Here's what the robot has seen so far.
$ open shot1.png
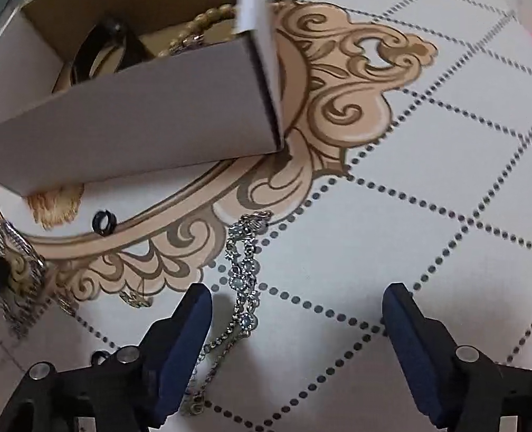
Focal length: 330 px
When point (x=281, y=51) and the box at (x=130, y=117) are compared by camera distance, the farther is point (x=281, y=51).
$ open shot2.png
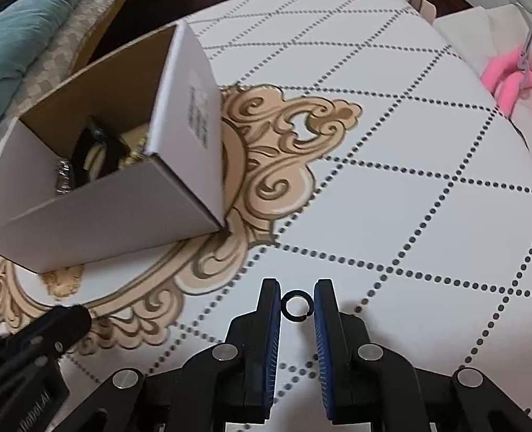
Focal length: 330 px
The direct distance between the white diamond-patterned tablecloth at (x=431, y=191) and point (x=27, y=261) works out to 269 mm.
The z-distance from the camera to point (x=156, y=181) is 135 mm.
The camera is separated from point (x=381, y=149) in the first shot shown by 137 mm.
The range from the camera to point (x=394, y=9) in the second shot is 230 mm.
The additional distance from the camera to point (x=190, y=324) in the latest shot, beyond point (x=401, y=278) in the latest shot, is 21 mm.
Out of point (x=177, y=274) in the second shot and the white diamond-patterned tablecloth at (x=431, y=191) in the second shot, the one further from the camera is point (x=177, y=274) in the second shot.
